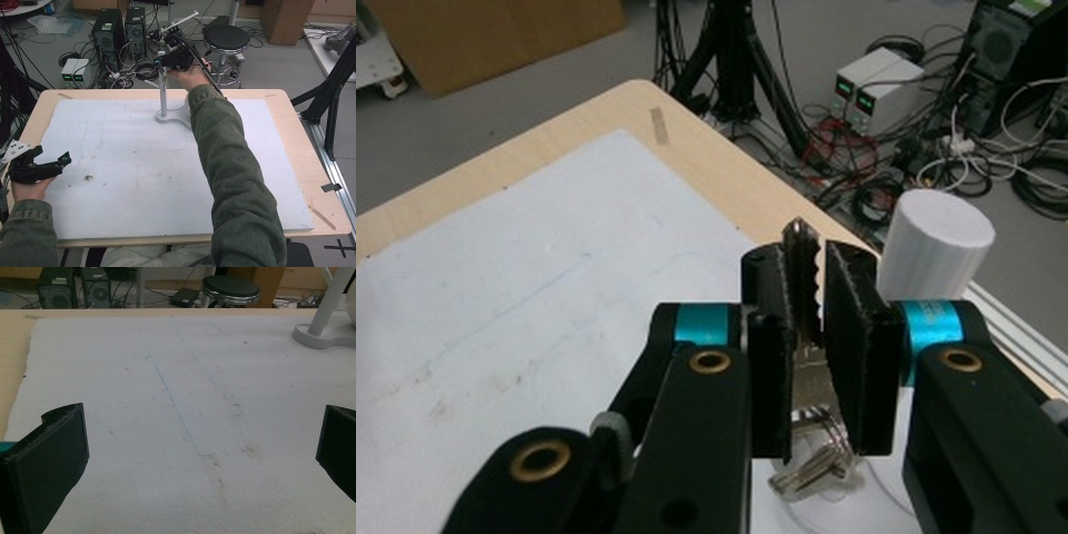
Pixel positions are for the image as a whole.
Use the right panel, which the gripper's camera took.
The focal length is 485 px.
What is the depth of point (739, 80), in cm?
137.9
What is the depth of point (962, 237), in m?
0.093
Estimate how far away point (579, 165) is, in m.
0.483
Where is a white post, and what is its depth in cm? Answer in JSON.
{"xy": [933, 245], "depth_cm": 9.4}
